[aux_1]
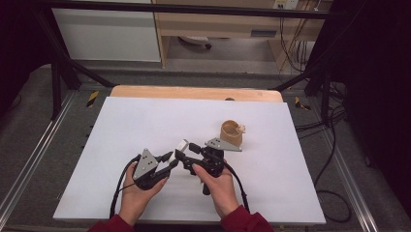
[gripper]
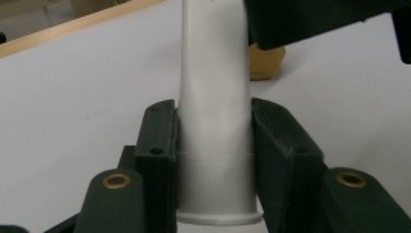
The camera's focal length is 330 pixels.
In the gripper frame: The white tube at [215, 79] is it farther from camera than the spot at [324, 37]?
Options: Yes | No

No

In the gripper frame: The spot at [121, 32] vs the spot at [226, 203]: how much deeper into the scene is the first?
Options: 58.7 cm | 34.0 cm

34.0 cm

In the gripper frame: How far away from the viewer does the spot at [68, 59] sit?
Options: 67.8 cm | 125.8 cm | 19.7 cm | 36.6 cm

36.6 cm

